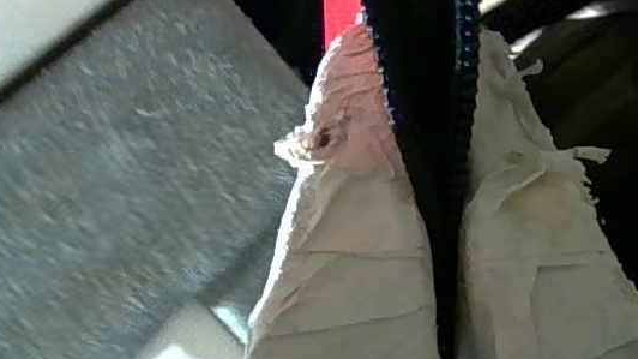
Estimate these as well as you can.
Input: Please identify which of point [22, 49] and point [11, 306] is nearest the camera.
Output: point [22, 49]
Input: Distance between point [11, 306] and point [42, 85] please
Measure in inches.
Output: 8
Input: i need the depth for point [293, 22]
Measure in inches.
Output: 31
